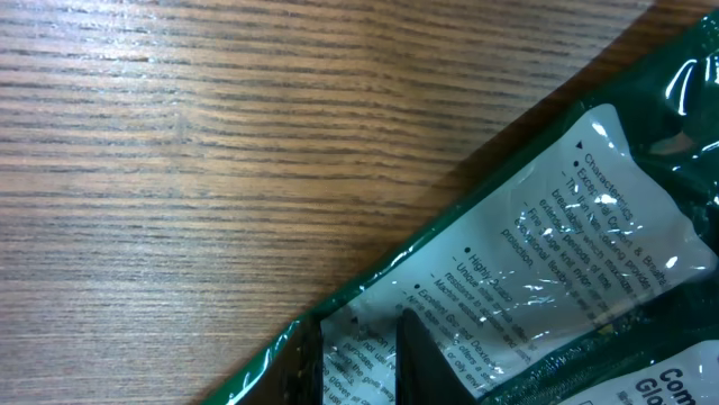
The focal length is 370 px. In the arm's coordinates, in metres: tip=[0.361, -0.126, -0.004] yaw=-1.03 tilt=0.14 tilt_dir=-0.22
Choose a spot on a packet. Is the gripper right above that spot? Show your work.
Packet: pixel (582, 231)
Where the gripper would land: (357, 332)
Gap right in the picture ≈ 0.052 m
Gap up in the picture ≈ 0.029 m
Picture right, in the arm's axes = (cos(yaw), sin(yaw)) = (cos(-1.03), sin(-1.03)) = (0.515, -0.857)
Picture up, in the arm's axes = (-sin(yaw), cos(yaw)) = (0.857, 0.515)
Move = gap right × picture right + gap up × picture up = 0.052 × (0.515, -0.857) + 0.029 × (0.857, 0.515) = (0.052, -0.030) m
New position = tip + move = (0.361, -0.126) + (0.052, -0.030) = (0.413, -0.156) m
Length of the move = √(0.052² + (-0.030)²) = 0.060 m
Lined up (within 0.02 m)? 0.060 ≥ 0.02, so no
